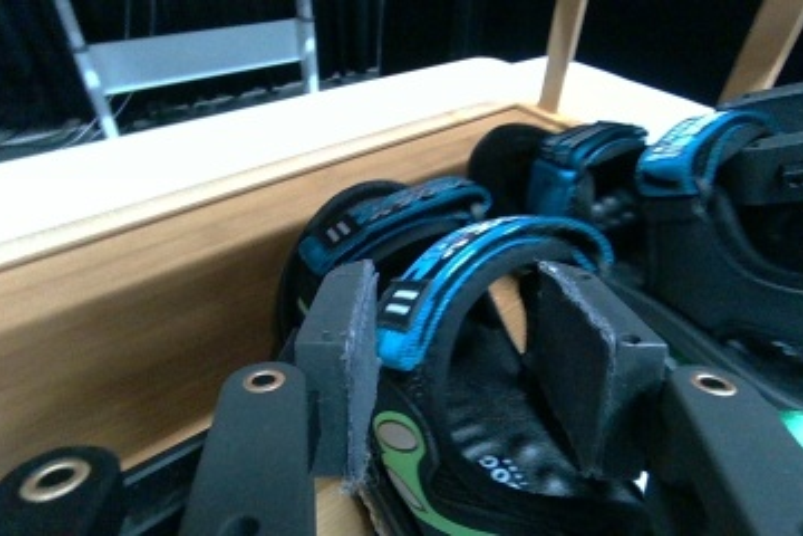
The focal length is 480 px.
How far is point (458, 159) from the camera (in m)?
0.338
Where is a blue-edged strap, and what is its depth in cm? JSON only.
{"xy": [444, 199], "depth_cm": 15.7}
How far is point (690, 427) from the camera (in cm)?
6.1
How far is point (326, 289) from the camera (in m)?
0.089
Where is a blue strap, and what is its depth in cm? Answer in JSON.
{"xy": [679, 161], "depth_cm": 15.3}
